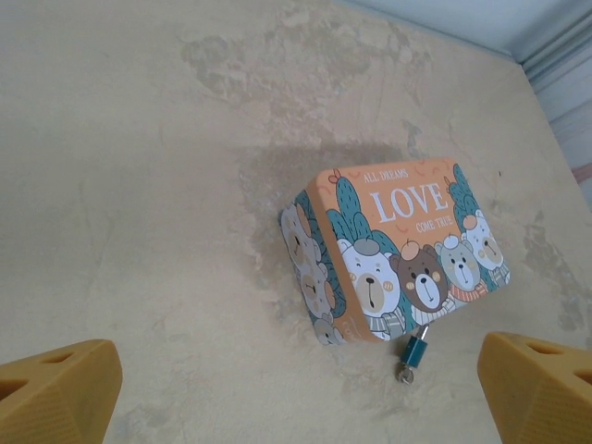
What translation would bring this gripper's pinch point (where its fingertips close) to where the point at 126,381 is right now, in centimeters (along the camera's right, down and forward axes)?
(-10.7, 6.9, 13.4)

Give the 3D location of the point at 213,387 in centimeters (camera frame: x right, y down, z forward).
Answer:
(-5.5, 11.6, 24.9)

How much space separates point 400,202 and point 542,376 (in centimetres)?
23.1

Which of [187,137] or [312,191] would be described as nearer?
[312,191]

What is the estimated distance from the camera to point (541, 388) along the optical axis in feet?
0.23

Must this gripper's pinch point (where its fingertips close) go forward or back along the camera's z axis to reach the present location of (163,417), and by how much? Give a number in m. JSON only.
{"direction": "forward", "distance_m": 0.136}

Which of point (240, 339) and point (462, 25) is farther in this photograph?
point (462, 25)

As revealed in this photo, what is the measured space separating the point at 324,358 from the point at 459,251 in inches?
5.69

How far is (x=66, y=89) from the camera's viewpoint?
0.28 m

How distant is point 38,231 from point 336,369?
0.791 ft

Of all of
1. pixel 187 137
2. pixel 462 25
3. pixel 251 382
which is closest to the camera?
pixel 251 382

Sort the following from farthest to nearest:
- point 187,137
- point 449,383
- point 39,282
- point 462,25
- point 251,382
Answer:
1. point 462,25
2. point 449,383
3. point 187,137
4. point 251,382
5. point 39,282

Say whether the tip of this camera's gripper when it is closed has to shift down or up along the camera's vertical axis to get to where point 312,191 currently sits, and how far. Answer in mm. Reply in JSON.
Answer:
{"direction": "up", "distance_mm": 55}

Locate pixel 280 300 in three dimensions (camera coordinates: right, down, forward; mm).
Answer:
(-9, 66, 295)

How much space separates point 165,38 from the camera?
0.34 meters

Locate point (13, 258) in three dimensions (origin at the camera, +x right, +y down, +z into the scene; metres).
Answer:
(-0.176, 0.025, 0.225)

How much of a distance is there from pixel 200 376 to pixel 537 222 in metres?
0.51

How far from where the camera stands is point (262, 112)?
36.1cm

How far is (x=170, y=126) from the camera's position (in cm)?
30.9

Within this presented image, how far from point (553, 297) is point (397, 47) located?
40.2 centimetres

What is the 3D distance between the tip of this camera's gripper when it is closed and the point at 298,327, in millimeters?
206

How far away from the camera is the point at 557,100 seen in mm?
706

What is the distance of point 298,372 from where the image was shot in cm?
27.9

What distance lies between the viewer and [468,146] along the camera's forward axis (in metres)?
0.51

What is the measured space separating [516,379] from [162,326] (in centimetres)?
22.3

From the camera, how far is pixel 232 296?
27.9cm

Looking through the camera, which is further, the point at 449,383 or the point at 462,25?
the point at 462,25
